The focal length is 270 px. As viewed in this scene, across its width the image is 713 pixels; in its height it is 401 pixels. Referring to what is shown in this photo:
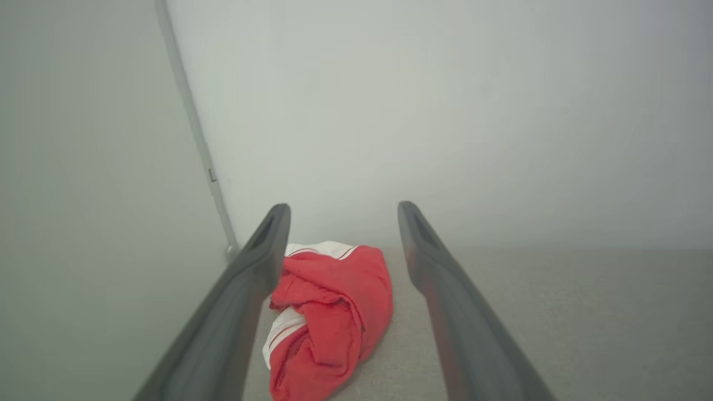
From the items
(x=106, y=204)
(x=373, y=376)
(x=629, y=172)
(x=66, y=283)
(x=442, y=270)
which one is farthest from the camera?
(x=629, y=172)

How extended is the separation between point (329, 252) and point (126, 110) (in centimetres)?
44.6

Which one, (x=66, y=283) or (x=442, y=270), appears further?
(x=66, y=283)

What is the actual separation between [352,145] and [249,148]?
260mm

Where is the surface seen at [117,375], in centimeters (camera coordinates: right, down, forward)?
(-40.5, 31.5, 43.9)

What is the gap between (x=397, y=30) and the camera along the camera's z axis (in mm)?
514

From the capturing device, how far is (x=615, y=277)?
349mm

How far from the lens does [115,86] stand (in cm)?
46.0

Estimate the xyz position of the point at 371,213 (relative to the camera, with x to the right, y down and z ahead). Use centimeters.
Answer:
(3.9, 5.3, 65.7)

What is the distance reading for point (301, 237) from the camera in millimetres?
727

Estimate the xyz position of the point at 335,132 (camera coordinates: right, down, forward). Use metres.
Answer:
(-0.043, -0.131, 0.608)

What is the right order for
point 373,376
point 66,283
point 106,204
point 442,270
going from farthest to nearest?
1. point 106,204
2. point 66,283
3. point 373,376
4. point 442,270

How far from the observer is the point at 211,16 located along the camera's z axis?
1.870 feet

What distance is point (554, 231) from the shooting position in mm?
579

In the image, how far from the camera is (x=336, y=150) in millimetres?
622

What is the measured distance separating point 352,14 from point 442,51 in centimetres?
18.6

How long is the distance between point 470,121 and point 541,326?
384 millimetres

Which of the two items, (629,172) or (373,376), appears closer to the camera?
(373,376)

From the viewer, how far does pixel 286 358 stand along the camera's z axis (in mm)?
261

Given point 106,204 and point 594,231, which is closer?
point 106,204

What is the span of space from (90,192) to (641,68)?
37.56 inches

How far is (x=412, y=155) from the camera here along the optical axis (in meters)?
0.59

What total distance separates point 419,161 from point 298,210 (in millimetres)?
322
